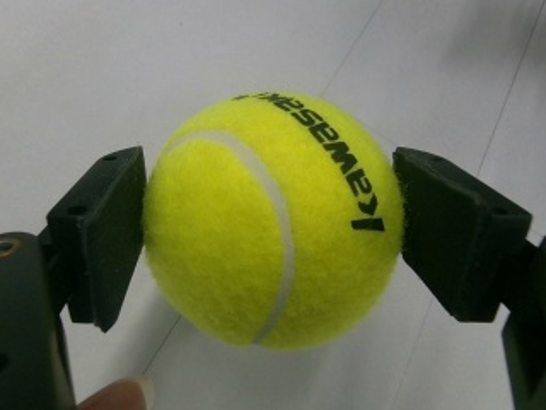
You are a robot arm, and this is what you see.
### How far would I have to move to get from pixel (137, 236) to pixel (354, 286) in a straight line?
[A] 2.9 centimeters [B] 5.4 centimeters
[B]

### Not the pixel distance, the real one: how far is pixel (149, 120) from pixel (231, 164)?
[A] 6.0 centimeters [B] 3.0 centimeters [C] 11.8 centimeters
[C]

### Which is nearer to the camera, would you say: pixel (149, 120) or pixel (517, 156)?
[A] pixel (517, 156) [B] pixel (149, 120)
[B]

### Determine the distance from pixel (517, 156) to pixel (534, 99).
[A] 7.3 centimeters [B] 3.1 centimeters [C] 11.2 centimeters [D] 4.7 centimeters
[D]

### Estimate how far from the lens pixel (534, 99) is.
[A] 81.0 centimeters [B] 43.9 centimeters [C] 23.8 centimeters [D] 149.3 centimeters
[C]

